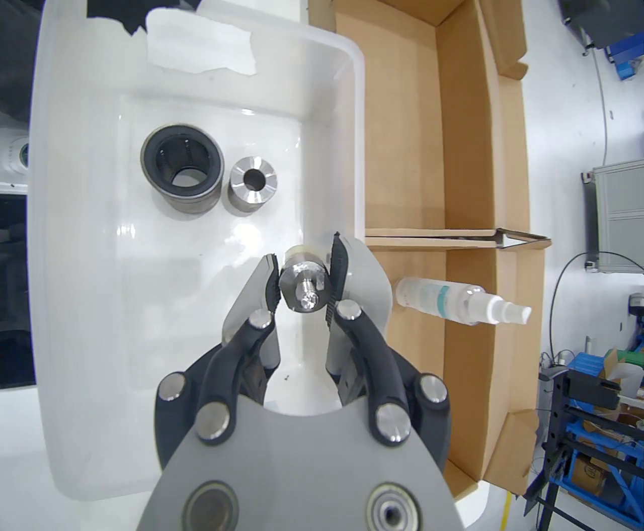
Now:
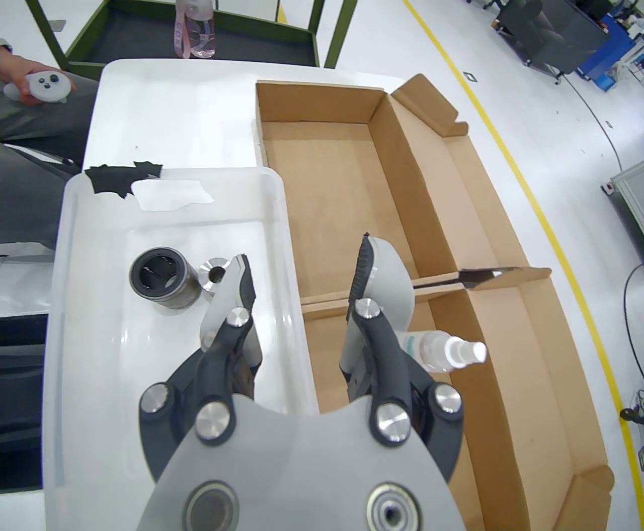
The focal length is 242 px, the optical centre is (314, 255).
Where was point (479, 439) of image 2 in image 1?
[458, 376]
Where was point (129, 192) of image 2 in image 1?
[141, 25]
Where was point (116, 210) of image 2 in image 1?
[113, 53]
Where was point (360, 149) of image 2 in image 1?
[422, 57]
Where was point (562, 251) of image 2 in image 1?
hidden
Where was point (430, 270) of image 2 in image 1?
[460, 223]
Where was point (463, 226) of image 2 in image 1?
[503, 183]
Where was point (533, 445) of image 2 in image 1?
[498, 387]
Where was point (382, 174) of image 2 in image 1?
[437, 98]
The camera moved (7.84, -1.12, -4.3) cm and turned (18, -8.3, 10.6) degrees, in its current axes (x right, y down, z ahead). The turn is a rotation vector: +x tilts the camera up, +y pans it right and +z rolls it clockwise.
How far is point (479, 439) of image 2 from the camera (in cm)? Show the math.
In image 1: (458, 376)
Lens distortion: too large to triangulate
Depth: about 27.5 cm
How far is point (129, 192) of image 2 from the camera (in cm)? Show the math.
In image 1: (141, 25)
Lens distortion: too large to triangulate
Depth: about 23.8 cm
